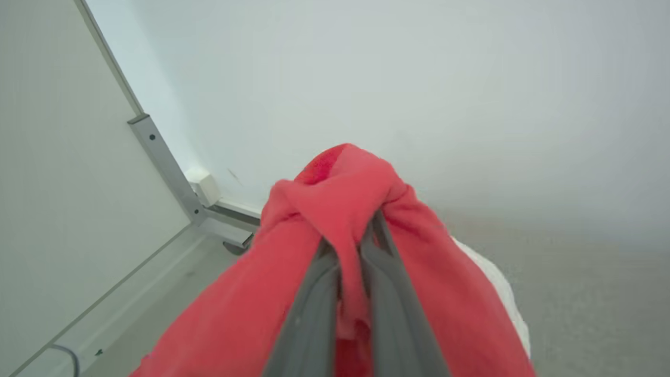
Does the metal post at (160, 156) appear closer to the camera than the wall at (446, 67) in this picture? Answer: Nope
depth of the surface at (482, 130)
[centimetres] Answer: The camera is 39.1 centimetres from the surface at (482, 130).
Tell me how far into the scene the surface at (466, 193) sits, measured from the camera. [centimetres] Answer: Close to 44.7 centimetres.
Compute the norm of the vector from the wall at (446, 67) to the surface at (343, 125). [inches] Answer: It's about 7.2 inches.
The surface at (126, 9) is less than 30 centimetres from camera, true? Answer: Nope
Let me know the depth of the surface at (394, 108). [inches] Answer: The surface at (394, 108) sits about 17.2 inches away.
